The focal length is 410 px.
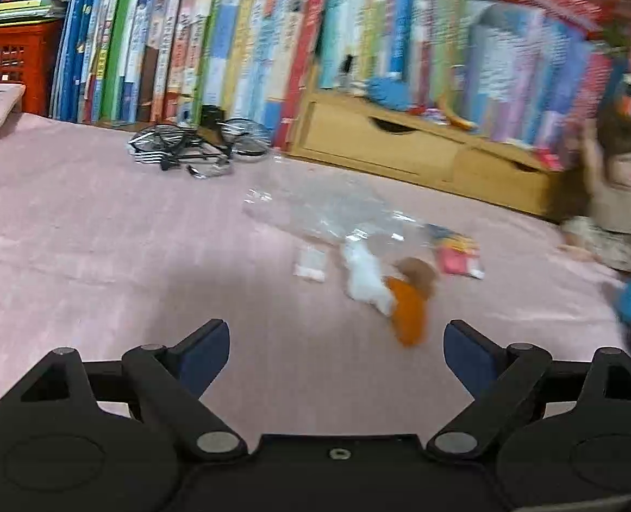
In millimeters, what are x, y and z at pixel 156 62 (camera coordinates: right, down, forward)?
(-225, -264, 488)

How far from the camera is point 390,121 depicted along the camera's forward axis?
0.54 meters

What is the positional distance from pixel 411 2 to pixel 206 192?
402mm

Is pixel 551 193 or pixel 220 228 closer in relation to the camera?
pixel 220 228

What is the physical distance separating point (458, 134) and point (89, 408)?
0.59m

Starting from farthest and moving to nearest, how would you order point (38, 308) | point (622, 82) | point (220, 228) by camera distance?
1. point (622, 82)
2. point (220, 228)
3. point (38, 308)

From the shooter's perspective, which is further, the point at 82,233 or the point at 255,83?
the point at 255,83

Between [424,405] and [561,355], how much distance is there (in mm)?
177

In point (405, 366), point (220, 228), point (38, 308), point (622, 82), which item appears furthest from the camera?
point (622, 82)

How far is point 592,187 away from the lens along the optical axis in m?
0.53

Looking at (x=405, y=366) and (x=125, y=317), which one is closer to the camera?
(x=125, y=317)

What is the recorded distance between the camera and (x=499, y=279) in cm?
41.9

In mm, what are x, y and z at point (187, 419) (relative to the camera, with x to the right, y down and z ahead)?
(-24, 30, 68)

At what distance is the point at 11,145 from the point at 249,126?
12.25 inches

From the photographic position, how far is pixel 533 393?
7.5cm

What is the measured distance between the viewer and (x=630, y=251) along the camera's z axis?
51.3 centimetres

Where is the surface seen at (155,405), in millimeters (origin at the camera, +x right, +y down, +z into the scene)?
(-32, 30, 72)

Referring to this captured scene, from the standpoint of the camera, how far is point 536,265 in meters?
0.47

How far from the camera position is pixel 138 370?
8.5 cm

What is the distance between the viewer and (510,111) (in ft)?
1.83

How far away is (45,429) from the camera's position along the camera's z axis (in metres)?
0.06

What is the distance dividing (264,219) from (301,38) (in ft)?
0.85

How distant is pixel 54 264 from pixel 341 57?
45.6 centimetres
